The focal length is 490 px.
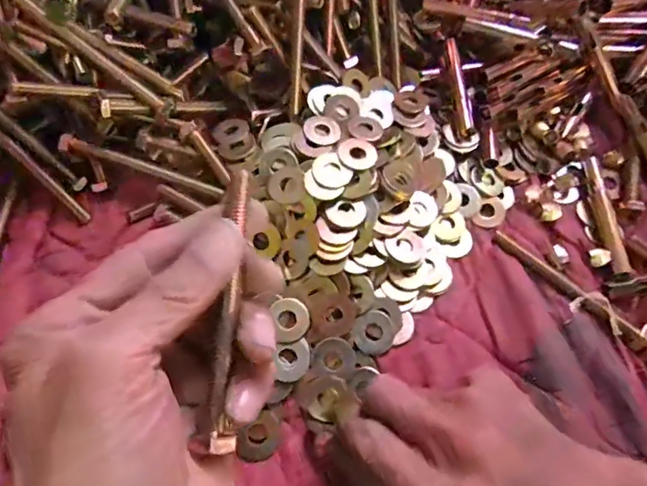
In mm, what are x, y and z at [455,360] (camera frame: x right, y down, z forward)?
(77, 68, 286)

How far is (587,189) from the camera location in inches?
13.11

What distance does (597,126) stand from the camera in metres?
0.375

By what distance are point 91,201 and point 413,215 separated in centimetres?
21.0

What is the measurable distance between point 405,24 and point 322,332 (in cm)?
25.4

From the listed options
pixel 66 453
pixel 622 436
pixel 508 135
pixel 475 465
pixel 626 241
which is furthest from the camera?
pixel 508 135

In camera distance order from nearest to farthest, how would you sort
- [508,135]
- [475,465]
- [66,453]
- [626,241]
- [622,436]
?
[66,453], [475,465], [622,436], [626,241], [508,135]

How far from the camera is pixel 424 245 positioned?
30.9cm

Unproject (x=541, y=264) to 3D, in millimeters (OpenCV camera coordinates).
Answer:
(139, 13, 309)

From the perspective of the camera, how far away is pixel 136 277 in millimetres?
185

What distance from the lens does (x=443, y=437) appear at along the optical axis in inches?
8.19

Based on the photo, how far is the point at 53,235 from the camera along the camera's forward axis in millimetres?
314

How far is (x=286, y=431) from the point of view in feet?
0.885

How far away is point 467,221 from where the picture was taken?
1.060ft

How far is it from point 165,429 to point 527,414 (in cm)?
15.8

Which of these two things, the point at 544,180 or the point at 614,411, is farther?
the point at 544,180

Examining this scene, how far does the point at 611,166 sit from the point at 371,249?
18.9 centimetres

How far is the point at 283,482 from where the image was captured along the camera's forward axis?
0.861 ft

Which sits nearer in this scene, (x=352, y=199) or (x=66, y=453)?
(x=66, y=453)

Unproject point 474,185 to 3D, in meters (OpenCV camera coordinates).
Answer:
(0.103, -0.040, 0.330)

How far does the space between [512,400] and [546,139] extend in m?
0.208

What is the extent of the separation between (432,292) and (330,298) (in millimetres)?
64
